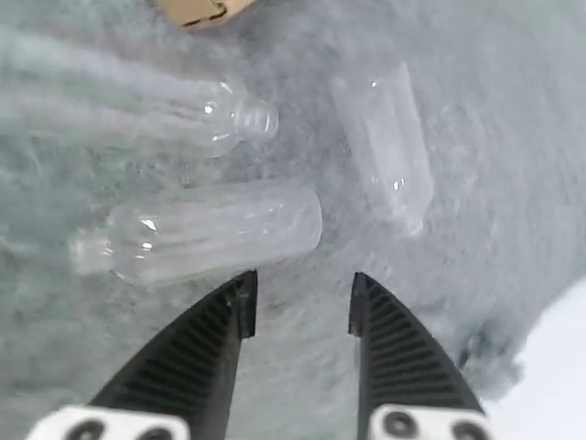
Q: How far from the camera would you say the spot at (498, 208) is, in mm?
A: 355 millimeters.
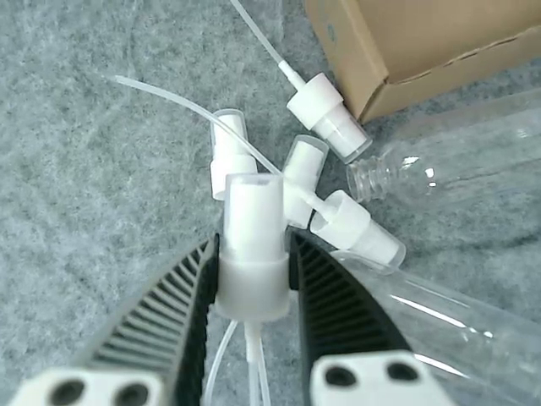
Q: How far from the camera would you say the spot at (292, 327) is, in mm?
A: 174 millimeters.
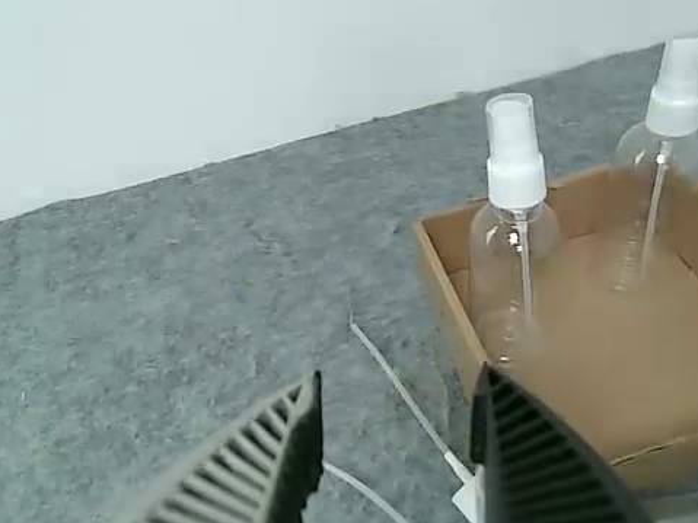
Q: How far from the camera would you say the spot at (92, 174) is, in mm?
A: 443 millimeters.
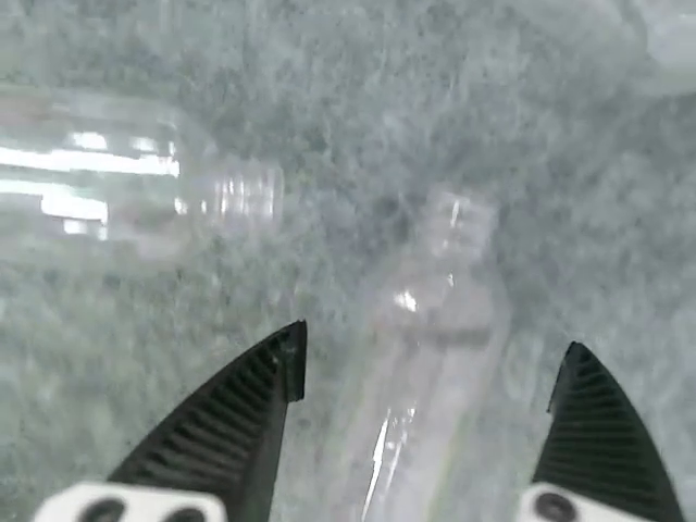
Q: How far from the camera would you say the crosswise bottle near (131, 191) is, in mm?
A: 146 millimeters.
